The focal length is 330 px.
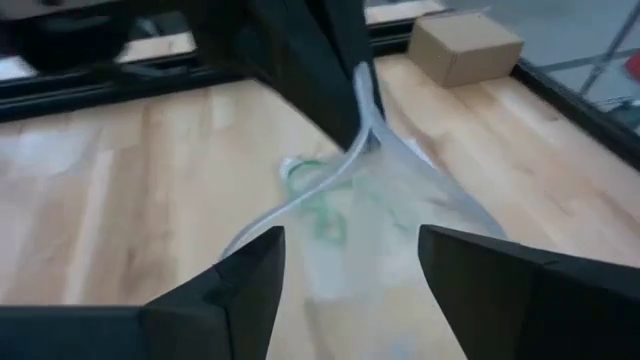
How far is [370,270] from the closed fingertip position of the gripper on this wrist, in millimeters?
162

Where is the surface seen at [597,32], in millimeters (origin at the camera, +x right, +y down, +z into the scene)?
(1850, -1005, 2154)

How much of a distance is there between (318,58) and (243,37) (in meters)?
0.044

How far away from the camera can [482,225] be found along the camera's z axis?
0.283 meters

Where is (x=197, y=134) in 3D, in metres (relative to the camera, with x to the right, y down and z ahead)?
(-0.145, -0.056, 0.378)

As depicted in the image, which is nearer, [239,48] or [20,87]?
[239,48]

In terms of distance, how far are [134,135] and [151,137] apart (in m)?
0.022

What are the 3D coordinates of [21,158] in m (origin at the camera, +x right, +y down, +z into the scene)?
(-0.334, -0.026, 0.357)

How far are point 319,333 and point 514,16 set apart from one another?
2.895 m

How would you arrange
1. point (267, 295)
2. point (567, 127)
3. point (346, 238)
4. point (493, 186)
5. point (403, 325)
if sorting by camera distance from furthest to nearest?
point (567, 127) > point (493, 186) > point (346, 238) > point (403, 325) > point (267, 295)

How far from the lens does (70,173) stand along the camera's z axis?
0.340 metres

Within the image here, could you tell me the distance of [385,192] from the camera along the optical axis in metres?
0.313

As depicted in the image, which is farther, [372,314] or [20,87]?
[20,87]

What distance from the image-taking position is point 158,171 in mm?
339

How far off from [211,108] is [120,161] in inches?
4.85

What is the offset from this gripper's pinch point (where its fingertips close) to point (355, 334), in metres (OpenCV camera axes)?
(0.013, 0.089, 0.118)

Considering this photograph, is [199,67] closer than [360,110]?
No

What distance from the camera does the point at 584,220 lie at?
0.944 ft

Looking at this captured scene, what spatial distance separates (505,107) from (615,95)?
136.1 centimetres

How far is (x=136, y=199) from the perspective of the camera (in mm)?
314

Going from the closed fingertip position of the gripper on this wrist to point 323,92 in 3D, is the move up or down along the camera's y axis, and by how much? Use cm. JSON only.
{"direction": "up", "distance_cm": 4.3}

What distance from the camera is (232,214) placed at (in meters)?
0.300

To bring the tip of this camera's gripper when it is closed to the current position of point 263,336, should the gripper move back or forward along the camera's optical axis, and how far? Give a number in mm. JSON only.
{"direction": "back", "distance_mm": 25}

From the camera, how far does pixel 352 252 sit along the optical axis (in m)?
0.271

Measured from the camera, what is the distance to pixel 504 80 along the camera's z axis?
44.4cm

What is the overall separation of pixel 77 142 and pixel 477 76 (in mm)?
506

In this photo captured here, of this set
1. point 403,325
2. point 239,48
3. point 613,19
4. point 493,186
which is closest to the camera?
point 239,48
